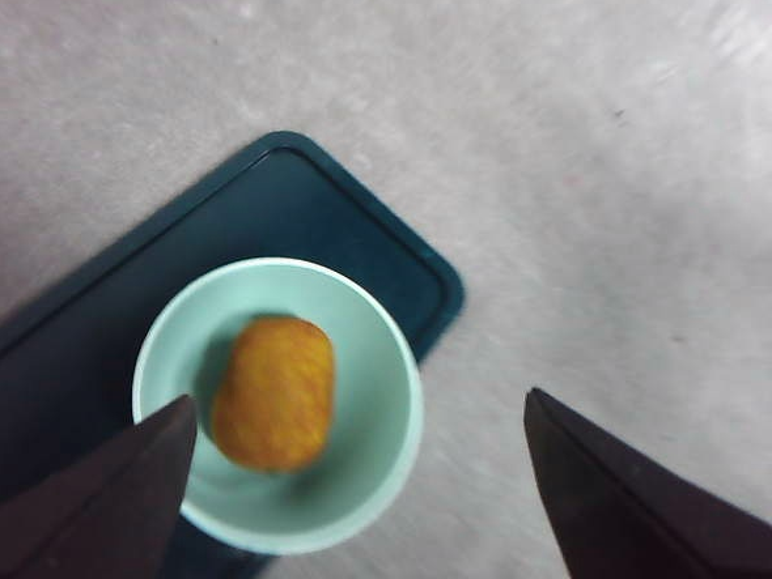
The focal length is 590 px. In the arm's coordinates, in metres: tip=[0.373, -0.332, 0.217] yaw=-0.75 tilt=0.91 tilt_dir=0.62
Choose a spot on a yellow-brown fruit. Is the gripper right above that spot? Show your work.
Yellow-brown fruit: pixel (274, 394)
Spot straight below the gripper: (266, 525)
Gap right in the picture: about -0.006 m
Gap up in the picture: about 0.048 m
Picture right, in the arm's axes = (cos(yaw), sin(yaw)) = (cos(-0.75), sin(-0.75)) = (0.732, -0.682)
Picture up, in the arm's axes = (-sin(yaw), cos(yaw)) = (0.682, 0.732)
Move = gap right * picture right + gap up * picture up = -0.006 * (0.732, -0.682) + 0.048 * (0.682, 0.732) = (0.028, 0.039) m
Goal = tip + move = (0.373, -0.332) + (0.028, 0.039) = (0.401, -0.293) m
Length of the move = sqrt(0.028^2 + 0.039^2) = 0.048 m
Lined up (within 0.02 m)? 0.048 >= 0.02, so no
